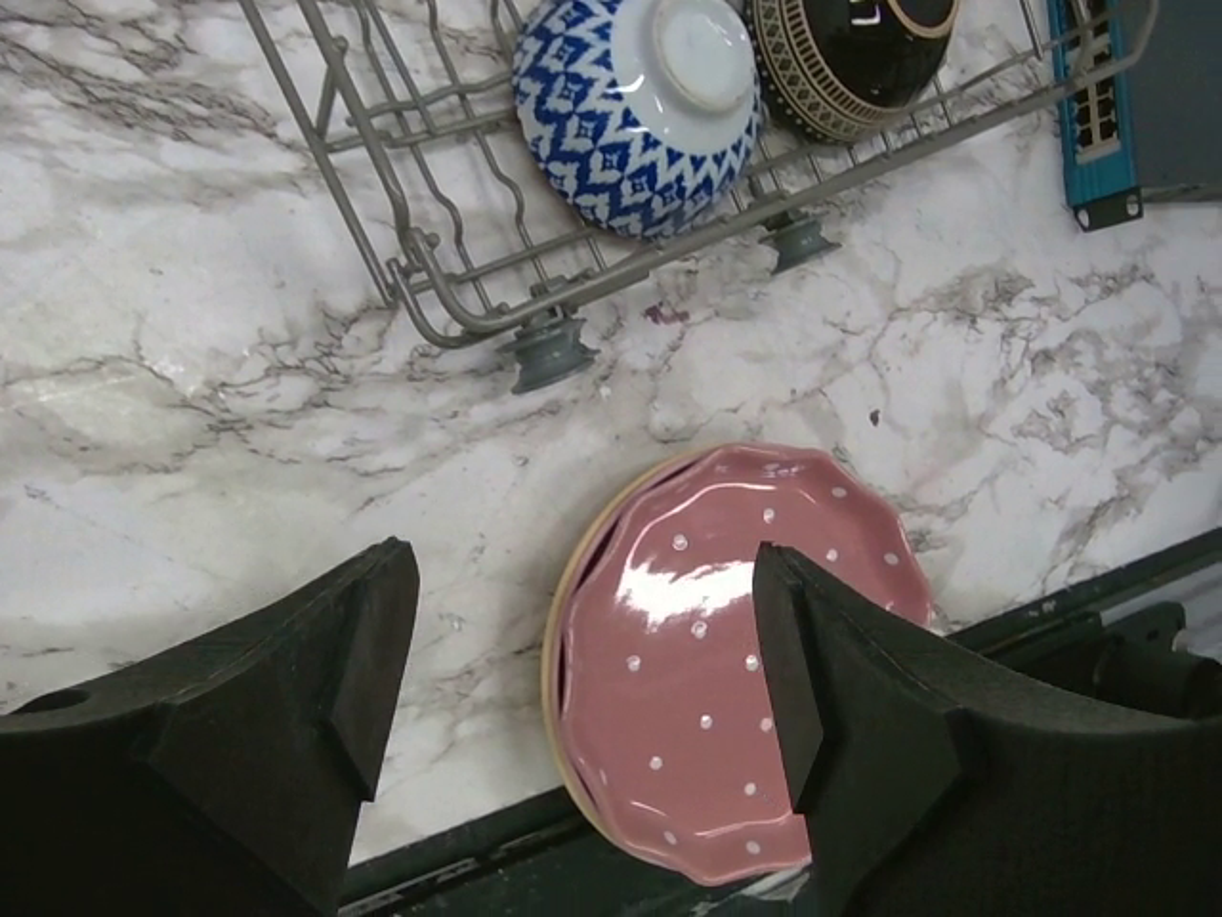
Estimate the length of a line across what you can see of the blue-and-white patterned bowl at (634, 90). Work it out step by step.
Actual span ≈ 10.3 cm
Edge pixels: (520, 119), (760, 119)
Span in the image = 760 - 520 = 240 px
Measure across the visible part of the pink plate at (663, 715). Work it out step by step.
Actual span ≈ 19.3 cm
Edge pixels: (624, 846), (823, 452)
Span in the image = sqrt((823 - 624)^2 + (846 - 452)^2) = 441 px
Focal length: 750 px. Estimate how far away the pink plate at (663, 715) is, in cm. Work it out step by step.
Distance = focal length * actual span / span in the image = 750 * 19.3 / 441 = 32.8 cm
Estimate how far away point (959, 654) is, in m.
0.089
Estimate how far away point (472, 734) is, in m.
0.324
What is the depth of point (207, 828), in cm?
7.5
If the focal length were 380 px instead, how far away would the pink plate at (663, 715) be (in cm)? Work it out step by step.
Distance = focal length * actual span / span in the image = 380 * 19.3 / 441 = 16.6 cm
